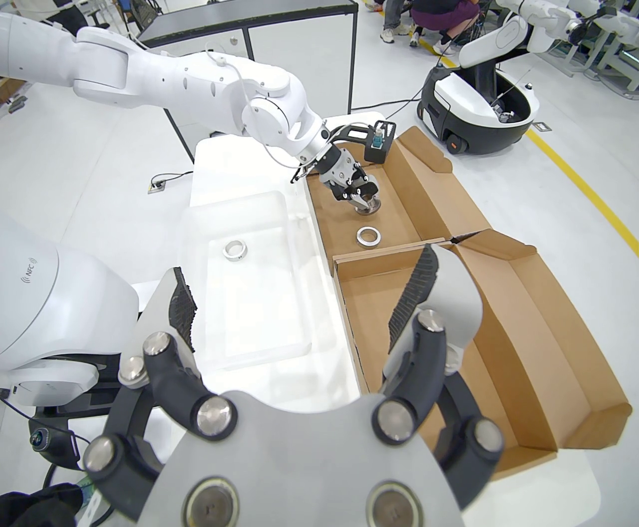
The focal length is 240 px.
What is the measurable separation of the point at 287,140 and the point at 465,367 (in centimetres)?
45.9

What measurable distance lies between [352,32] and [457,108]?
1.01 metres

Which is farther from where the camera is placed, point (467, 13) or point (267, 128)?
point (467, 13)

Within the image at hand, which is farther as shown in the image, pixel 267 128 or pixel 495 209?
pixel 495 209

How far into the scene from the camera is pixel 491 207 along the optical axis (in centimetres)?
137.5

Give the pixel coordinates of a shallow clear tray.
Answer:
(259, 345)

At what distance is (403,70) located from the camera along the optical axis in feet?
7.55

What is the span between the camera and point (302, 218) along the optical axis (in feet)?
1.80

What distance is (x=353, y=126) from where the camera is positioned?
0.40 meters

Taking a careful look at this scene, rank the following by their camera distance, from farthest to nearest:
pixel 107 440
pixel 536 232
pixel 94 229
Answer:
pixel 94 229, pixel 536 232, pixel 107 440

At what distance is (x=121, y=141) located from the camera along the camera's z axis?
1.95 meters

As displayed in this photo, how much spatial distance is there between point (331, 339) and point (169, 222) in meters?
1.42

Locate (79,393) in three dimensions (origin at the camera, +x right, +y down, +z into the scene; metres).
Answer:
(-0.418, 0.257, 0.421)

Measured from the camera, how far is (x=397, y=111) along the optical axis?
193.8 centimetres

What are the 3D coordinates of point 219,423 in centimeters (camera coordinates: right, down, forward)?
(-2.1, 4.0, 5.6)

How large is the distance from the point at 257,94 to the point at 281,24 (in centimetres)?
65.2

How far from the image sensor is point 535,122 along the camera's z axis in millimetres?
1758

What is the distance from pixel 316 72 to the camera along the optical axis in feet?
2.89
